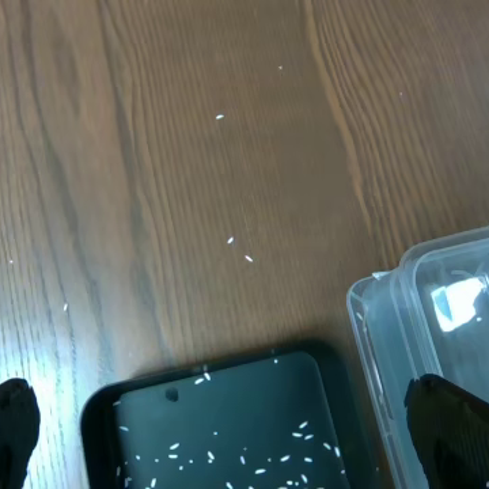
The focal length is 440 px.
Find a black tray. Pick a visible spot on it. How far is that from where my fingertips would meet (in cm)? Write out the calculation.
Where the fingertips would meet: pixel (215, 401), depth ~ 9.5 cm
Black tray: pixel (196, 427), depth ~ 32.7 cm
Forward = object depth - fingertip depth = 32.7 - 9.5 = 23.2 cm
Right of the fingertips ~ -1.6 cm
Down from the fingertips ~ 10.1 cm
Total distance = sqrt(forward**2 + right**2 + down**2) = sqrt(23.2**2 + (-1.6)**2 + 10.1**2) = 25.4 cm
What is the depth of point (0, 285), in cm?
34.0
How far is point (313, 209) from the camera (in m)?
0.37
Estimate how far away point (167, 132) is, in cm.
37.8
